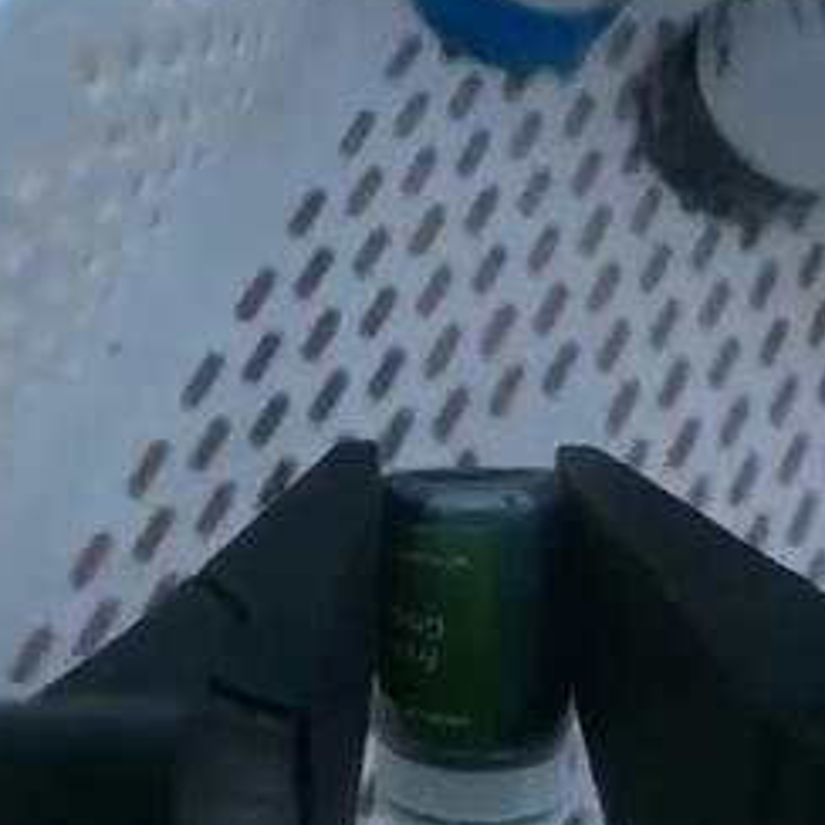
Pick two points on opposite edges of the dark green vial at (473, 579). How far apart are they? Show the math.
True span ≈ 2.5 cm
Edges: (473, 471), (473, 769)
Span in pixels = 769 - 471 = 298 px
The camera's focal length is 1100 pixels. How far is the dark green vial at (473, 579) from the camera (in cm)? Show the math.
Distance = focal length · true span / span in pixels = 1100 · 2.5 / 298 = 9.2 cm
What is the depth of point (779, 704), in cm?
6.0
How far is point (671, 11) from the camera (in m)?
0.17
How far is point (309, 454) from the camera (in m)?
0.16
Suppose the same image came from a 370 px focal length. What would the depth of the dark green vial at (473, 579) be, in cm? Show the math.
Distance = focal length · true span / span in pixels = 370 · 2.5 / 298 = 3.1 cm
